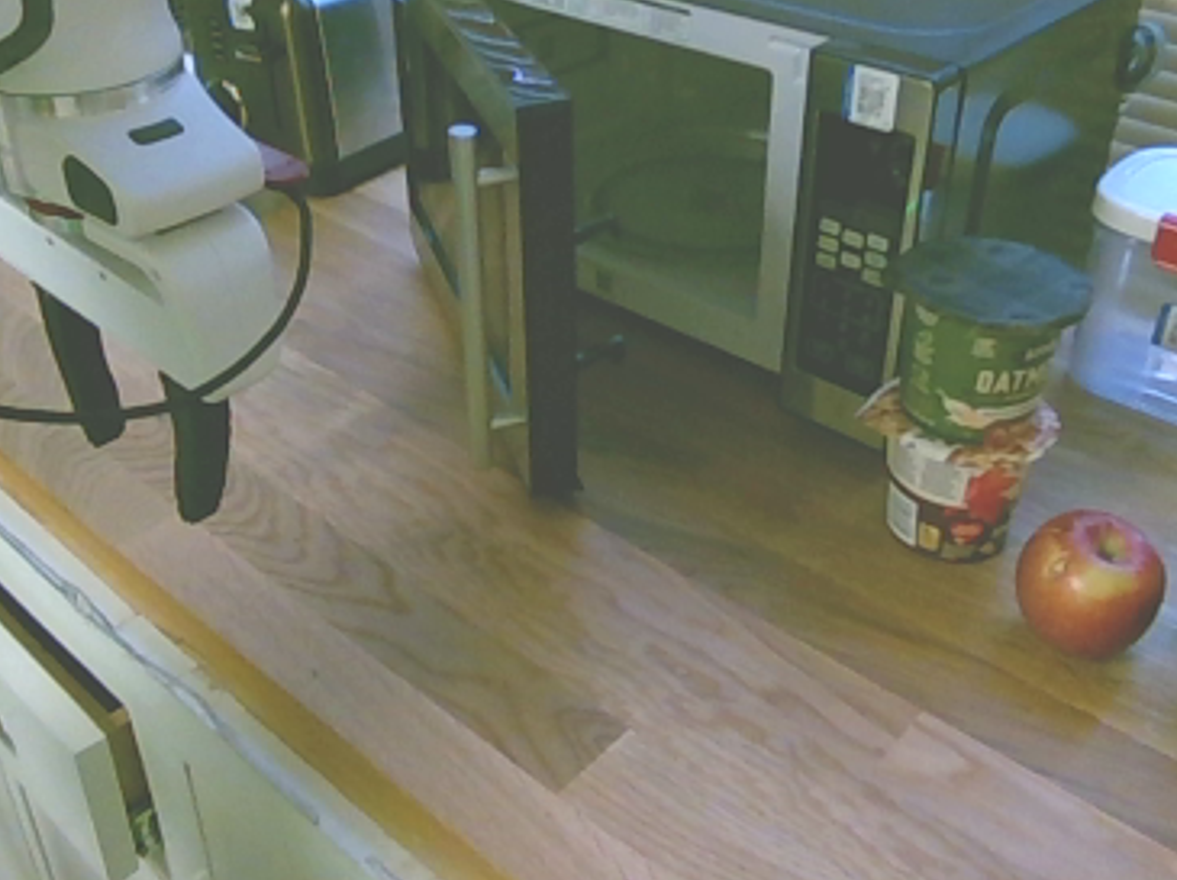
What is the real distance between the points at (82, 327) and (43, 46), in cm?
19.5
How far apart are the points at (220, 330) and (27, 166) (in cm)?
9.9
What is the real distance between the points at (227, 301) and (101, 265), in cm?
7.5
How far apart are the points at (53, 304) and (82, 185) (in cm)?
14.5
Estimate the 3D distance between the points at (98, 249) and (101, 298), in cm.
2.3
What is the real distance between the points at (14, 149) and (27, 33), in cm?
7.0
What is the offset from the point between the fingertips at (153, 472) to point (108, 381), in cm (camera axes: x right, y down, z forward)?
-2.6, -4.5, 0.8
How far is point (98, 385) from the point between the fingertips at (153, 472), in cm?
5.3
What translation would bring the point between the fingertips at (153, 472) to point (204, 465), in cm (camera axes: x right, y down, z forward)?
4.0, -0.9, -4.6
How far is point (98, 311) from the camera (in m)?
0.563
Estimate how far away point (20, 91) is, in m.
0.492
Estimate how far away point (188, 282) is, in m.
0.495
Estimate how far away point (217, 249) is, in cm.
50.3
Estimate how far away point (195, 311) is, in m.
0.499
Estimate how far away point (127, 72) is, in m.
0.498
